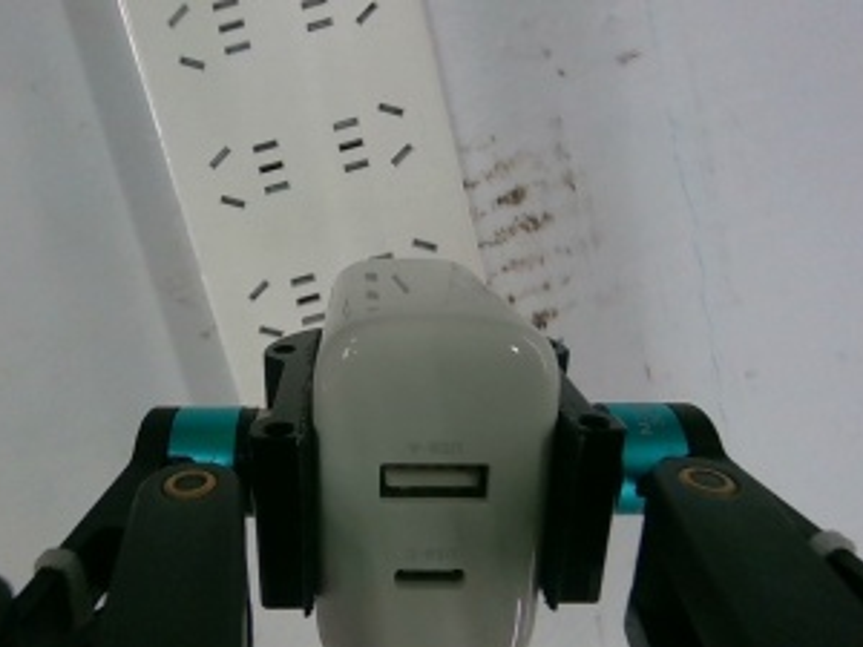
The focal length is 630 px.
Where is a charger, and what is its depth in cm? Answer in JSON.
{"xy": [435, 395], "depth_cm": 7.7}
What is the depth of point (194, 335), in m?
0.23
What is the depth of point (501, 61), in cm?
21.4
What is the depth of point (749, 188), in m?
0.22
